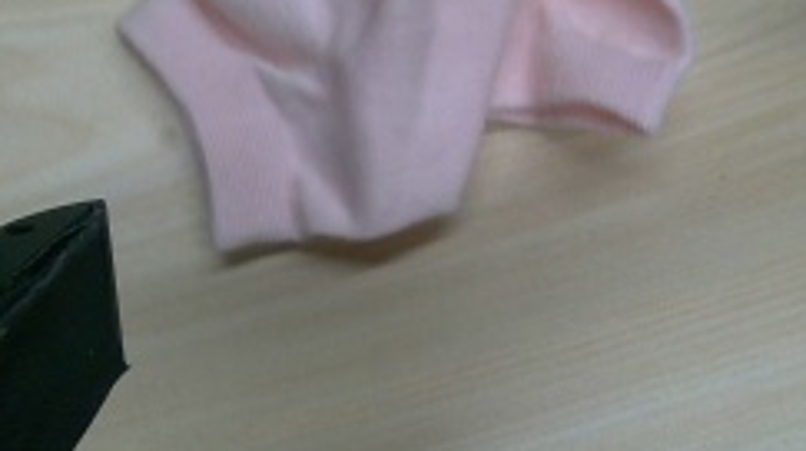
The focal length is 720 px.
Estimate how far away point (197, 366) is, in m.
0.16
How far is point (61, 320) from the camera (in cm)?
7.7
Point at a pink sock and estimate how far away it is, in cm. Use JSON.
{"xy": [412, 41], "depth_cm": 18.1}
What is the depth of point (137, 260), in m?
0.17
